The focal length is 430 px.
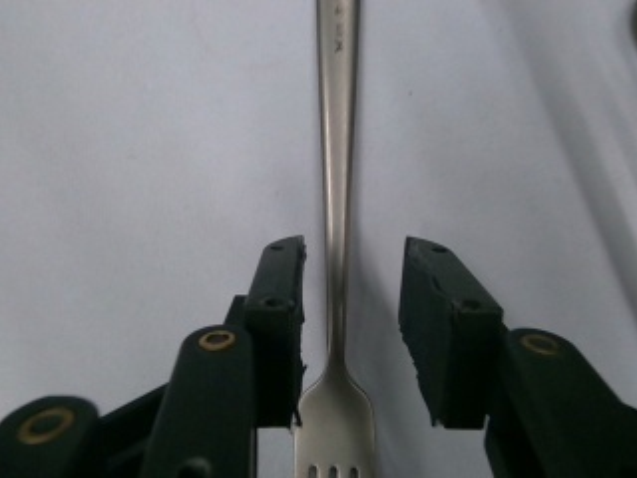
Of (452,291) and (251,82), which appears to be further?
(251,82)

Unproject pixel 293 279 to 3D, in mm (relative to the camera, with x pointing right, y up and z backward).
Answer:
(-5, -8, -81)

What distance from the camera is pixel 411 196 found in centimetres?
12.5

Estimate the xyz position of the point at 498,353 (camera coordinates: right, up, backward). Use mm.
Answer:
(29, -18, -70)

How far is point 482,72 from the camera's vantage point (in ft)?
0.411

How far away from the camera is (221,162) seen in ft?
0.414

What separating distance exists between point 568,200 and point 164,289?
12.0cm

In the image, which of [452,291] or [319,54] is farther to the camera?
[319,54]

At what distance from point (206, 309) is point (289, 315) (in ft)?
0.202

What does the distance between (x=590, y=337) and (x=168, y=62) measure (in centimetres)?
14.6

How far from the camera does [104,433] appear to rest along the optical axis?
58mm

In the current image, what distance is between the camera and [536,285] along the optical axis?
0.408 ft

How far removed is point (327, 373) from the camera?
12.3 centimetres

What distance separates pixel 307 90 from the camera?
0.126m

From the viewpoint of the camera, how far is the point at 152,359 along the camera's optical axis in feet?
0.413

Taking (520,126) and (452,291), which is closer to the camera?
(452,291)

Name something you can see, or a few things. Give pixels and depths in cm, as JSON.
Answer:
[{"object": "fork", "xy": [335, 200], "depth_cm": 12.4}]

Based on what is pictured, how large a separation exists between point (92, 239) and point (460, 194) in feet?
0.357
